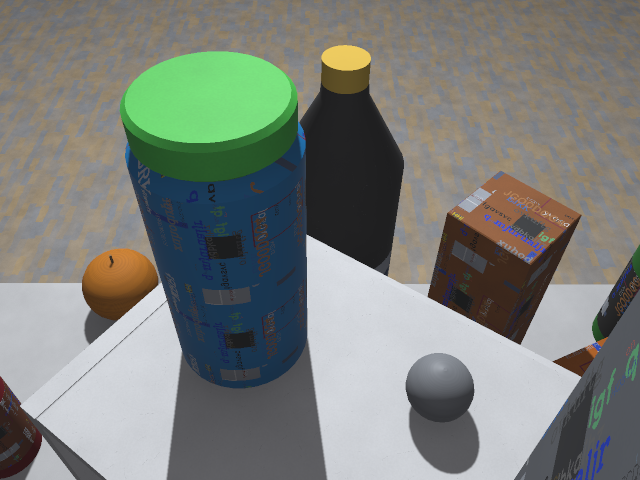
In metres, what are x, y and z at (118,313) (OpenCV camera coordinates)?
(-0.194, 0.071, 0.559)

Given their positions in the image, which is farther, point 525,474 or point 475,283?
point 475,283

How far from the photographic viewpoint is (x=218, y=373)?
25.7 cm

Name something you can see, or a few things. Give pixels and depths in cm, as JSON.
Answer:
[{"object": "box", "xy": [501, 254], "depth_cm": 41.6}, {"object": "ball", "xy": [440, 387], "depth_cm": 24.2}]

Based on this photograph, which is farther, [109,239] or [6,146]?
[6,146]

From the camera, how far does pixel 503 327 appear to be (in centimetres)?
45.7

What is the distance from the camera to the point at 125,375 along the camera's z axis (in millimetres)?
275

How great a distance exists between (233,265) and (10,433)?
361mm

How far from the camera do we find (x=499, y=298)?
0.442 m

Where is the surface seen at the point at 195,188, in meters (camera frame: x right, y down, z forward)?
(-0.039, -0.016, 0.180)

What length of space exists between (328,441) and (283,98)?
151 millimetres

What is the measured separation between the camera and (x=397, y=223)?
1.570 meters

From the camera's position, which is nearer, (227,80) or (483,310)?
(227,80)

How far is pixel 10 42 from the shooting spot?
221.9cm

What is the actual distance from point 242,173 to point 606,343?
11.2 centimetres

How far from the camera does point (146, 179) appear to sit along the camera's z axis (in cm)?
18.5

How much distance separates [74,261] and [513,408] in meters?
1.394

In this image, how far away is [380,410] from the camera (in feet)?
0.867
